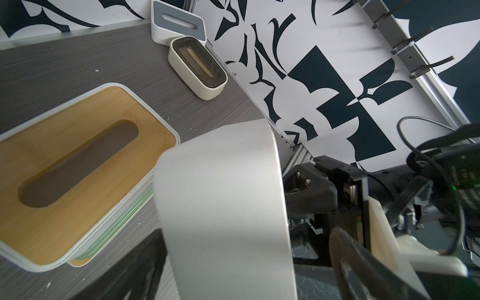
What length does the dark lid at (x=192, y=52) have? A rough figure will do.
0.19 meters
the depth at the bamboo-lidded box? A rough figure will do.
0.19 meters
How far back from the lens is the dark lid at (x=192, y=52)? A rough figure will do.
0.56 meters
